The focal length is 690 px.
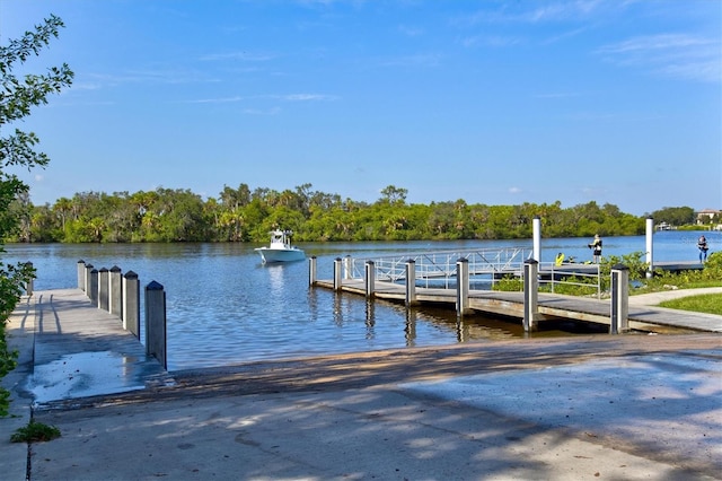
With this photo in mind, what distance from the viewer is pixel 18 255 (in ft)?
258

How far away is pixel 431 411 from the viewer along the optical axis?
5945 millimetres

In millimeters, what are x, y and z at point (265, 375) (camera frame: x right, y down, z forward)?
(-1245, 1761, 9047)

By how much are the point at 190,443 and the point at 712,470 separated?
361cm

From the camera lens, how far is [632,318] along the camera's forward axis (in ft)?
47.0

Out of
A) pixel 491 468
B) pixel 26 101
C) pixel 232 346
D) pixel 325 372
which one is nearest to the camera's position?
pixel 491 468

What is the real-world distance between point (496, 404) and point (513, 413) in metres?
0.36

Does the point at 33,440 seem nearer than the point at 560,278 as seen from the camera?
Yes

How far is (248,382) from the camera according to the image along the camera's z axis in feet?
27.3

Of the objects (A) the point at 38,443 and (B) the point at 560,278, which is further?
(B) the point at 560,278

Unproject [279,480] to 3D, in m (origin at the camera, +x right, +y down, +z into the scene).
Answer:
(-0.51, 1.50, 4.34)

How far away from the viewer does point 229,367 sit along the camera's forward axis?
34.2 feet

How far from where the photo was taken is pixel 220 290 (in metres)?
33.6

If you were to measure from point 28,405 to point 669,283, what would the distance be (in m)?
21.3

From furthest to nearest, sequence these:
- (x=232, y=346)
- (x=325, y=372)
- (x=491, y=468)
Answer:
1. (x=232, y=346)
2. (x=325, y=372)
3. (x=491, y=468)

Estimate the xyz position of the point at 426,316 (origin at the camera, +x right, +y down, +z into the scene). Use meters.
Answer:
(2.07, 2.39, 21.77)

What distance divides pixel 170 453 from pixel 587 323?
1379 cm

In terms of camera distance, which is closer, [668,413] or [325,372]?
[668,413]

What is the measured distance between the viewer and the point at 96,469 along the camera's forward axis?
467cm

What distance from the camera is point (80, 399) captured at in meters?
7.35

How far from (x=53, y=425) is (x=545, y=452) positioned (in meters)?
4.10

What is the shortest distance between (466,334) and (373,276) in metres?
9.23

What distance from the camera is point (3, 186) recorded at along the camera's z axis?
4.71 metres
